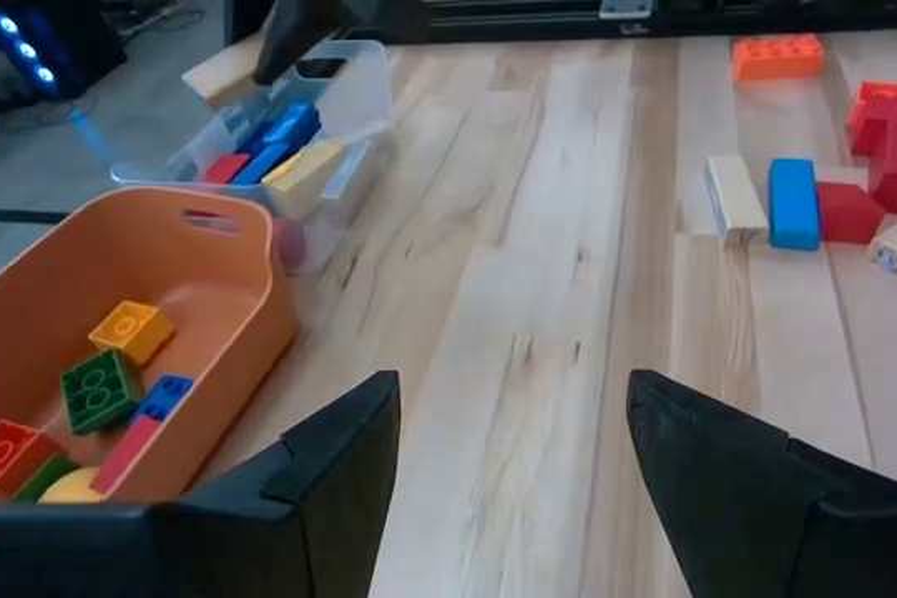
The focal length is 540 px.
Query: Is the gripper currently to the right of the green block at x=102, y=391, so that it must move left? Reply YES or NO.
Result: YES.
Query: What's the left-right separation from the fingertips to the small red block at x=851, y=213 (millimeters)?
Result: I'd say 224mm to the right.
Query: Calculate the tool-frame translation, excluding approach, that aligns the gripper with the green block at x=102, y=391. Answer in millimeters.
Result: Move 214mm to the left and 93mm down.
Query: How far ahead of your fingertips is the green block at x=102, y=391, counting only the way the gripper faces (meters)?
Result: Around 0.167m to go.
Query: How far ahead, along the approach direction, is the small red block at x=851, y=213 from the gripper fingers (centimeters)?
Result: 22.6cm or so.
